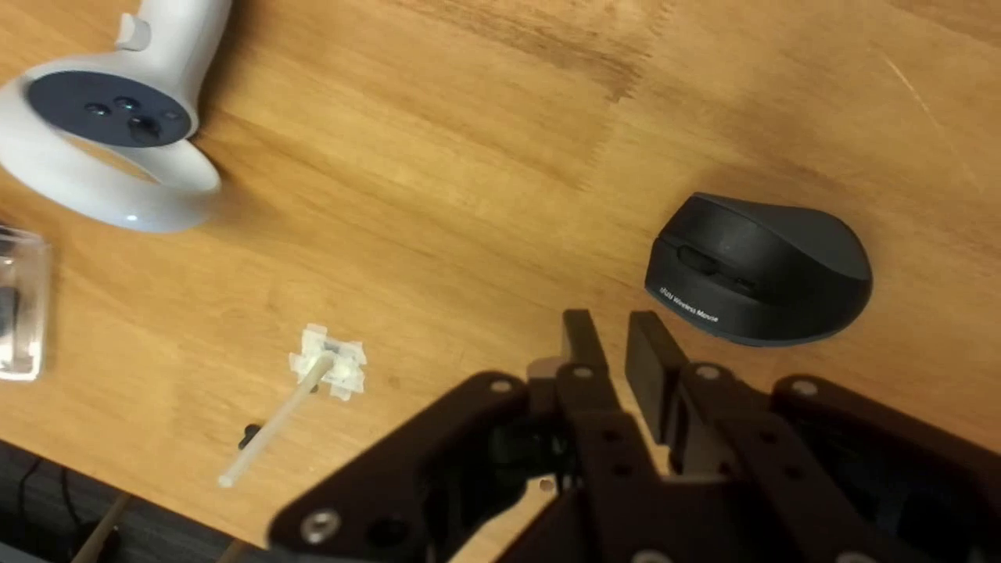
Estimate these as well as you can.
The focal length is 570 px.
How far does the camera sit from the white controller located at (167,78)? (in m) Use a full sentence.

The white controller located at (167,78) has a depth from the camera of 0.27m.

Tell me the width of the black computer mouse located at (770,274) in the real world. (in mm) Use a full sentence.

In reality, the black computer mouse located at (770,274) is 66mm wide.

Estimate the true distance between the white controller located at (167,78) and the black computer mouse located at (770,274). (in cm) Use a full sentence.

As the crow flies, the white controller located at (167,78) to the black computer mouse located at (770,274) is 29cm.

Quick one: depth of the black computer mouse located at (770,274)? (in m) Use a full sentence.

The black computer mouse located at (770,274) appears at a camera distance of 0.25m.

